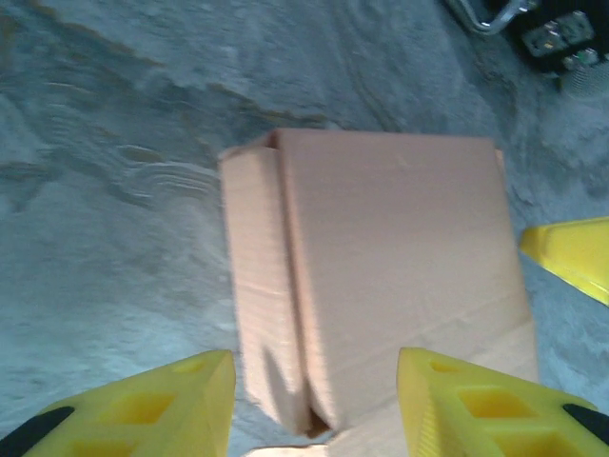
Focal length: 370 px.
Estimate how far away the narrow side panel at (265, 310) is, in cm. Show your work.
Physical size ≈ 10.0 cm
Endpoints: (246, 147), (279, 423)
Size in the image = √((279 − 246)² + (423 − 147)²) = 278 px
Distance = focal length × physical size / size in the image = 370 × 10.0 / 278 = 13.3 cm
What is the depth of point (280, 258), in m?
0.123
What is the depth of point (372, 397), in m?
0.129
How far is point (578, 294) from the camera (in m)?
0.379
